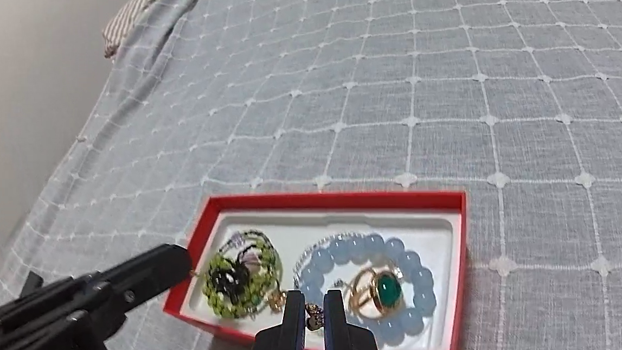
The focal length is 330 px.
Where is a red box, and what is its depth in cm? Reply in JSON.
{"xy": [444, 203], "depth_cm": 17.2}
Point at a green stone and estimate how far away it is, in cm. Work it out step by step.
Position in the image: (386, 284)
Endpoints: (385, 272), (391, 306)
Apparent span = √((391 - 385)² + (306 - 272)²) = 35 px
Real span ≈ 1.7 cm
Distance from the camera = focal length × real span / apparent span = 330 × 1.7 / 35 = 16.0 cm
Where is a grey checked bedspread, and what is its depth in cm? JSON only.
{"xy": [556, 63], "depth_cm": 26.8}
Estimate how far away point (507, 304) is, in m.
0.170
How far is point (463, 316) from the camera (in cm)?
17.8
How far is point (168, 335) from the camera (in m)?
0.253
